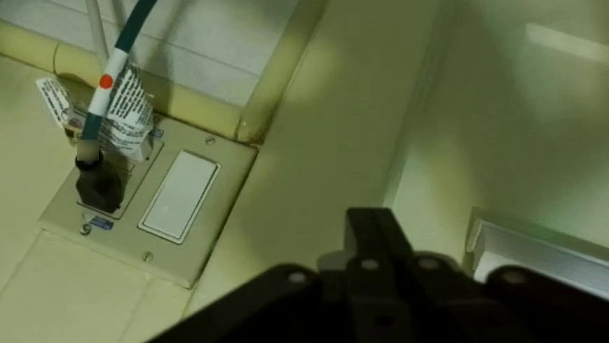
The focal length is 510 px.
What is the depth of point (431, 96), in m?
0.54
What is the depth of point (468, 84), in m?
0.55
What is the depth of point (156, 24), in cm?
40.3
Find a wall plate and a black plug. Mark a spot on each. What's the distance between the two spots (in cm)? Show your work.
Wall plate: pixel (174, 259), depth ≈ 33.3 cm
Black plug: pixel (99, 186), depth ≈ 31.9 cm
Gap across the image ≈ 6.5 cm
Depth gap = 33.3 − 31.9 = 1.4 cm
Straight-line distance = √(gap across the image² + depth gap²) = √(6.5² + 1.4²) = 6.6 cm
